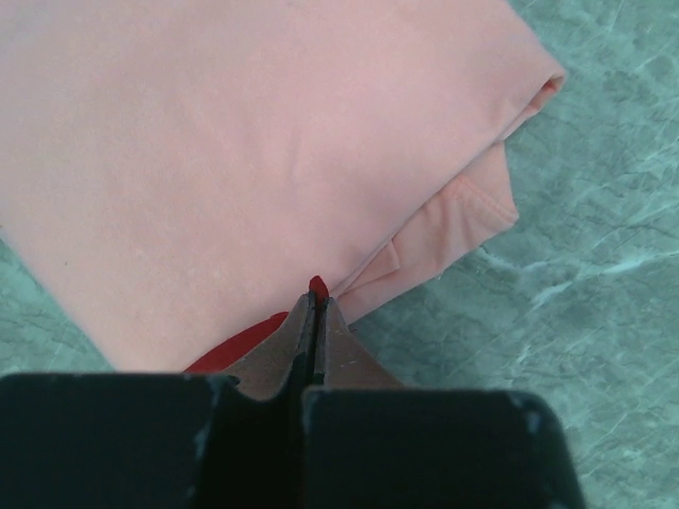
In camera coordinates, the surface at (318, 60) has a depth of 17.2 cm.
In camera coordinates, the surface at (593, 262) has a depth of 20.3 cm.
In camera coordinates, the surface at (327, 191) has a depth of 17.5 cm.
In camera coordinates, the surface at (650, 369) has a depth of 21.0 cm.
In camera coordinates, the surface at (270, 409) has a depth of 4.6 cm.
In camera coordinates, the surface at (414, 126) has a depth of 17.2 cm.
